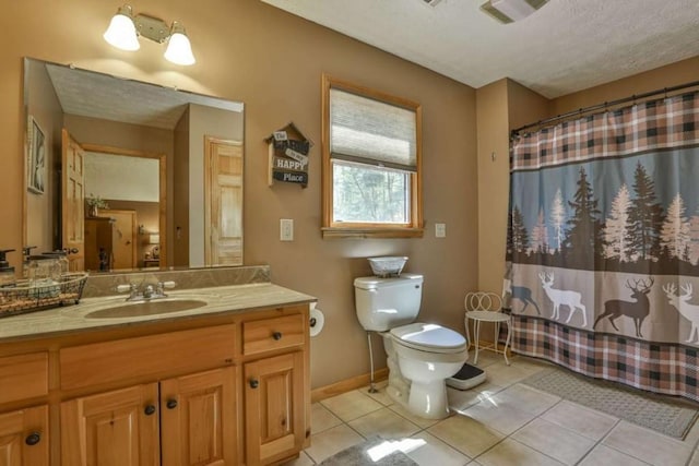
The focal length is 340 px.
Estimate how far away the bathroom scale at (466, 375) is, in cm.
236.1
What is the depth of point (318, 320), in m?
1.872
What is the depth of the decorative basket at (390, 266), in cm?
231.6
